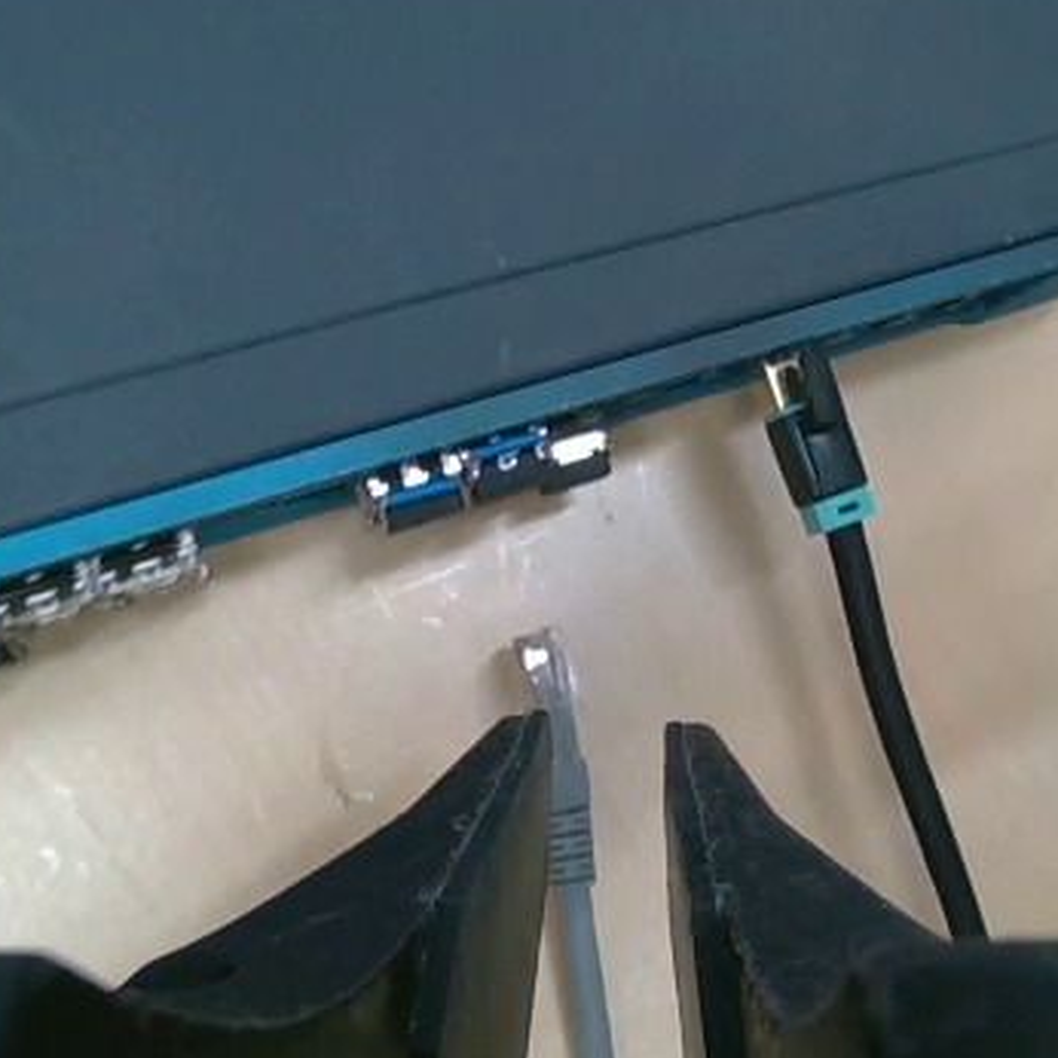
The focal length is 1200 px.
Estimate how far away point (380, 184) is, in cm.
17.1
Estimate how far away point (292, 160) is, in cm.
16.8
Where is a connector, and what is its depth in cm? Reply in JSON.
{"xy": [814, 441], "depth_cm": 20.0}
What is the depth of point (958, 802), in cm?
23.6
